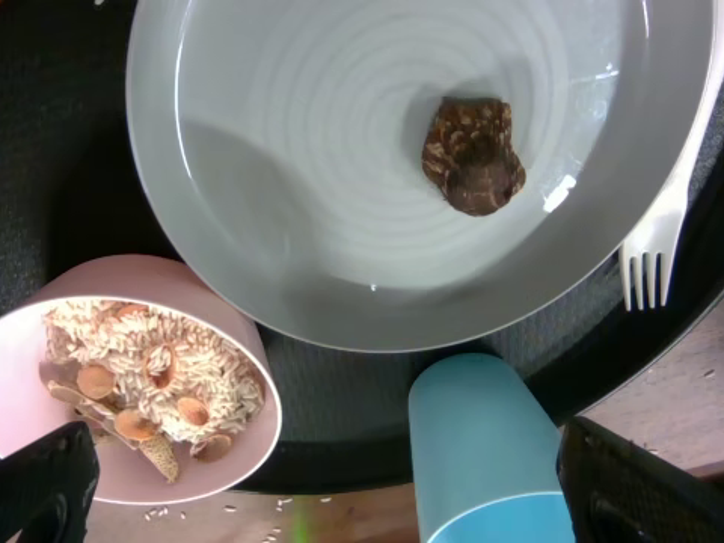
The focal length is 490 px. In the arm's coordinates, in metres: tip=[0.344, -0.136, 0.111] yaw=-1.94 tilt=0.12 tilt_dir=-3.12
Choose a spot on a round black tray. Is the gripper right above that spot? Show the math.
Round black tray: at (14, 211)
Spot straight below the gripper: (317, 203)
Gap right in the picture ~ -0.116 m
Gap up in the picture ~ -0.002 m
Picture right, in the arm's axes = (cos(yaw), sin(yaw)) = (cos(-1.94), sin(-1.94)) = (-0.361, -0.933)
Picture up, in the arm's axes = (-sin(yaw), cos(yaw)) = (0.933, -0.361)
Move = gap right * picture right + gap up * picture up = -0.116 * (-0.361, -0.933) + (-0.002) * (0.933, -0.361) = (0.040, 0.109) m
Target = tip + move = (0.344, -0.136) + (0.040, 0.109) = (0.384, -0.027) m
Length of the move = sqrt(0.040**2 + 0.109**2) = 0.116 m
Lined up (within 0.02 m)? 0.116 >= 0.02, so no
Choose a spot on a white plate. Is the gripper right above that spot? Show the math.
White plate: at (346, 180)
Spot straight below the gripper: (317, 203)
Gap right in the picture ~ 0.010 m
Gap up in the picture ~ 0.009 m
Picture right, in the arm's axes = (cos(yaw), sin(yaw)) = (cos(-1.94), sin(-1.94)) = (-0.361, -0.933)
Picture up, in the arm's axes = (-sin(yaw), cos(yaw)) = (0.933, -0.361)
Move = gap right * picture right + gap up * picture up = 0.010 * (-0.361, -0.933) + 0.009 * (0.933, -0.361) = (0.005, -0.013) m
Target = tip + move = (0.344, -0.136) + (0.005, -0.013) = (0.349, -0.149) m
Length of the move = sqrt(0.005**2 + (-0.013)**2) = 0.014 m
Lined up (within 0.02 m)? 0.014 < 0.02, so yes
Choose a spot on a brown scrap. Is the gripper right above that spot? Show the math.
Brown scrap: at (472, 151)
Spot straight below the gripper: (317, 203)
Gap right in the picture ~ 0.050 m
Gap up in the picture ~ 0.028 m
Picture right, in the arm's axes = (cos(yaw), sin(yaw)) = (cos(-1.94), sin(-1.94)) = (-0.361, -0.933)
Picture up, in the arm's axes = (-sin(yaw), cos(yaw)) = (0.933, -0.361)
Move = gap right * picture right + gap up * picture up = 0.050 * (-0.361, -0.933) + 0.028 * (0.933, -0.361) = (0.008, -0.057) m
Target = tip + move = (0.344, -0.136) + (0.008, -0.057) = (0.352, -0.193) m
Length of the move = sqrt(0.008**2 + (-0.057)**2) = 0.058 m
Lined up (within 0.02 m)? 0.058 >= 0.02, so no
